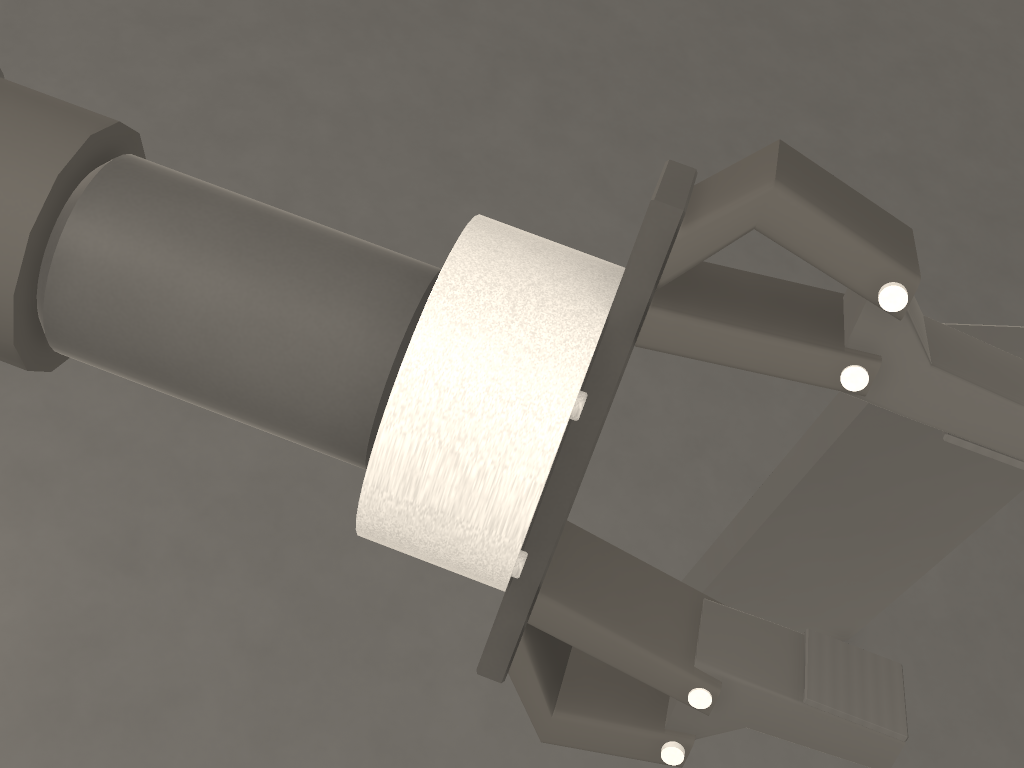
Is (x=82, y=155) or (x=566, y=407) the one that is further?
(x=82, y=155)

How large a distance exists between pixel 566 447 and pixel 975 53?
2215 millimetres

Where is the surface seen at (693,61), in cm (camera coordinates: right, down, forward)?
(27.6, -49.1, 204.0)

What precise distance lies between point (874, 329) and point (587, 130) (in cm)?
171.6

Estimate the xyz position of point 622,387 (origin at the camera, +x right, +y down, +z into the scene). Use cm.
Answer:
(13.7, 0.4, 166.1)

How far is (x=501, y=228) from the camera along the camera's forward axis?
0.788 feet

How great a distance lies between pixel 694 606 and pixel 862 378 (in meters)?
0.072

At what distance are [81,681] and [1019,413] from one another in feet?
3.999

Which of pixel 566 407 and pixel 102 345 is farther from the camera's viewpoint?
pixel 102 345

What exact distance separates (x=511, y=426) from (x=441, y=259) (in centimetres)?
149.2

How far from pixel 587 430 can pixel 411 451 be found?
3.3 cm

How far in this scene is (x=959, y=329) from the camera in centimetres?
103.3

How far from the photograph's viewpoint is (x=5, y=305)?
235mm

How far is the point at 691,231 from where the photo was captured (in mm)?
215

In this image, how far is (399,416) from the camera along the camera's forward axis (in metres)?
0.220

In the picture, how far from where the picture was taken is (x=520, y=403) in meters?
0.219

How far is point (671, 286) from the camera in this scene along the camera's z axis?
23.1 cm

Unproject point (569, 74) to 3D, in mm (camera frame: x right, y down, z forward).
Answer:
(84, -450, 1952)

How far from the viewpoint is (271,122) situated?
1753 millimetres

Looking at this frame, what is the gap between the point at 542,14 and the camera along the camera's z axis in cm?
201.0
